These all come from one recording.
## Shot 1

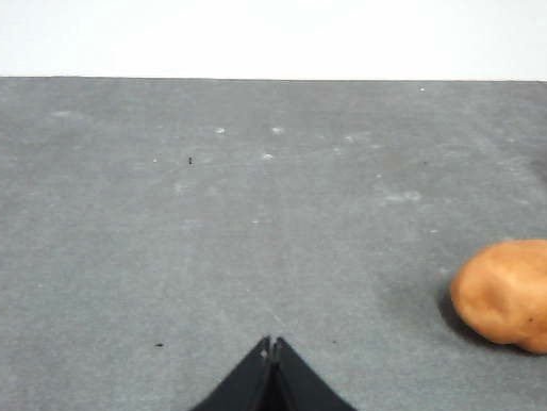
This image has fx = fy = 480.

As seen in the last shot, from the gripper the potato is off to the right.
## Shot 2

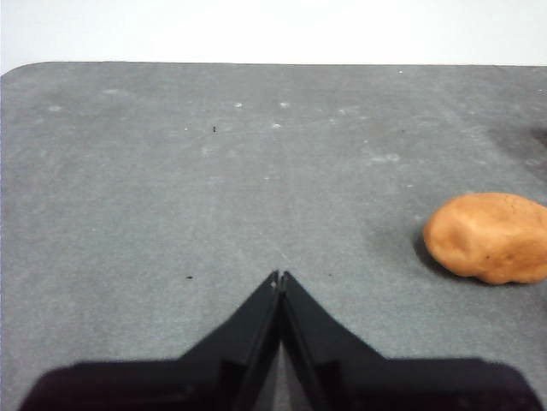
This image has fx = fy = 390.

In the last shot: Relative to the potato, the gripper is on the left.
